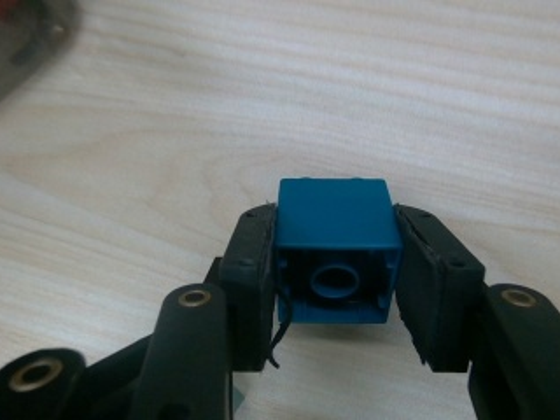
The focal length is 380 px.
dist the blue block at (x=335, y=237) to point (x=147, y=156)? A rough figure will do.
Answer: 8 cm
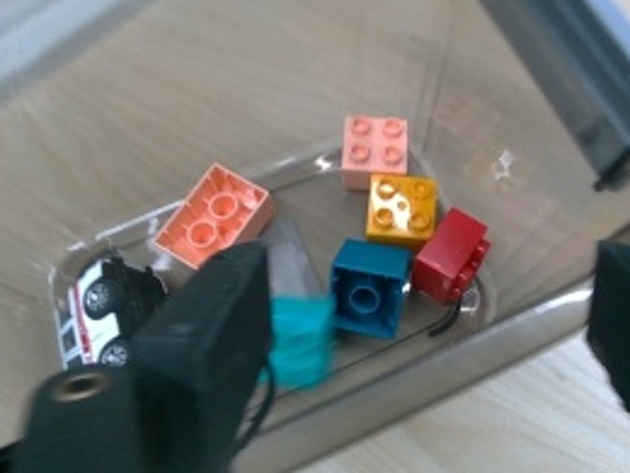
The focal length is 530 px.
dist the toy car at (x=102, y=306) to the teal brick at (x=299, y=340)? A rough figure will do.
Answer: 8 cm
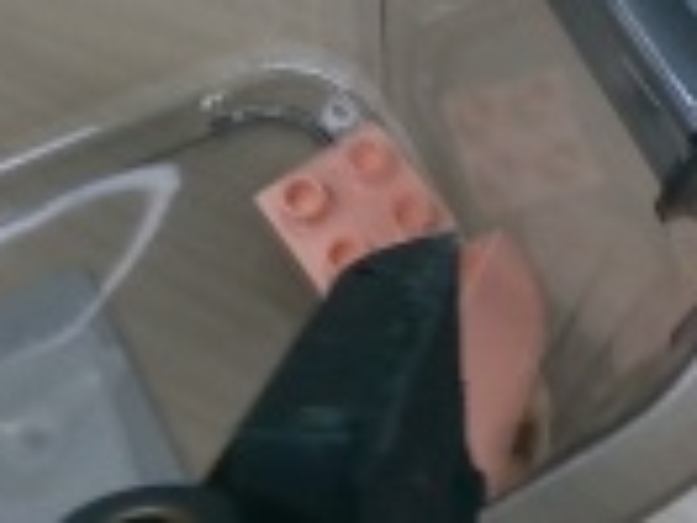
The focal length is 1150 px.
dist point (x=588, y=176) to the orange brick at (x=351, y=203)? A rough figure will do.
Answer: 9 cm
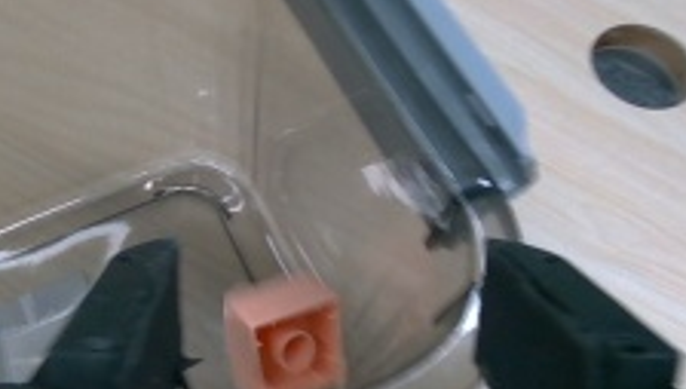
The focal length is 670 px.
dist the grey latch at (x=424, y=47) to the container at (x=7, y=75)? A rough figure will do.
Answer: 14 cm
